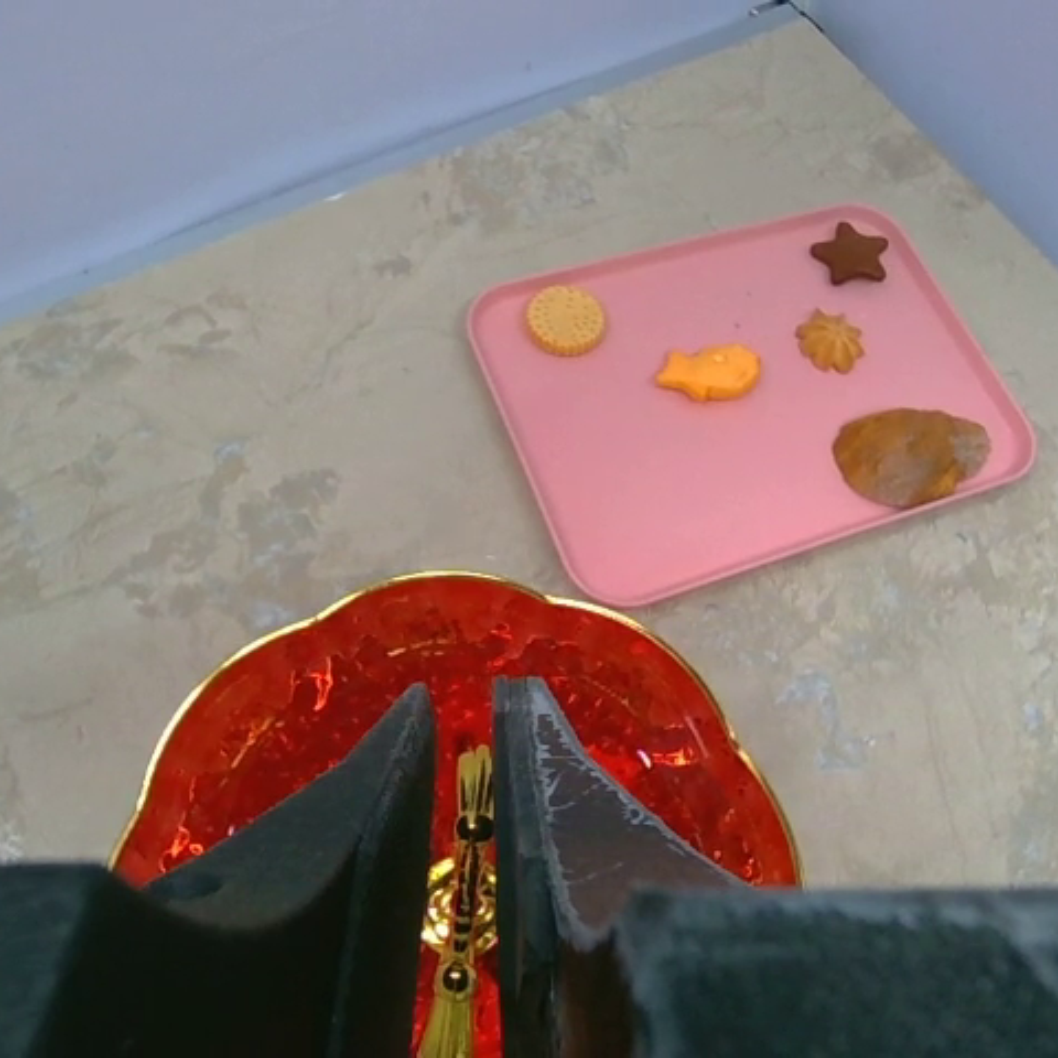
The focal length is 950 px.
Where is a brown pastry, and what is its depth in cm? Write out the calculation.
Position in the image: (907, 450)
Edges: (900, 408), (926, 501)
Apparent span = √((926 − 900)² + (501 − 408)²) = 97 px
Actual span ≈ 5.7 cm
Depth = focal length × actual span ÷ apparent span = 950 × 5.7 ÷ 97 = 55.8 cm
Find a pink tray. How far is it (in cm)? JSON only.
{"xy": [691, 490], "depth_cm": 54.2}
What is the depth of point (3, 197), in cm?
52.8
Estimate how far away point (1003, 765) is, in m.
0.50
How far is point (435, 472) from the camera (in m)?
0.54
